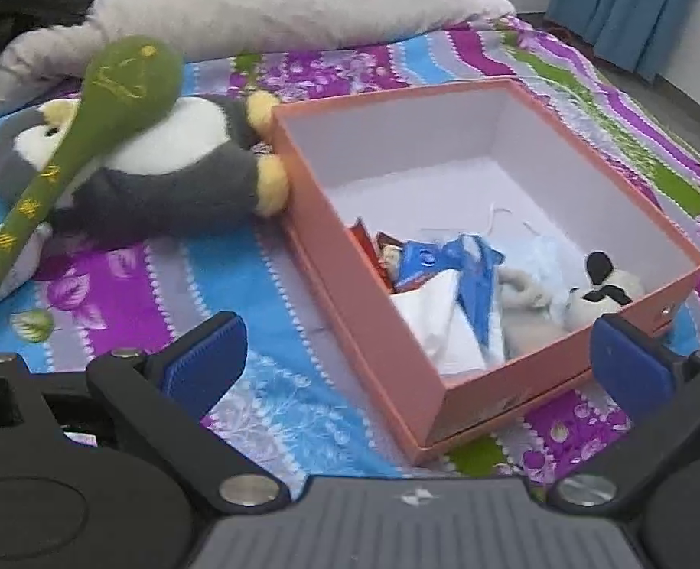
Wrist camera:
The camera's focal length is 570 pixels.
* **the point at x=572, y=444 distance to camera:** 46.5 centimeters
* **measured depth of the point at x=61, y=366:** 45.0 centimeters
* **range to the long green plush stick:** 45.3 centimeters
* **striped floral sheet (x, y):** x=284, y=395
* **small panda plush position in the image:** x=603, y=291
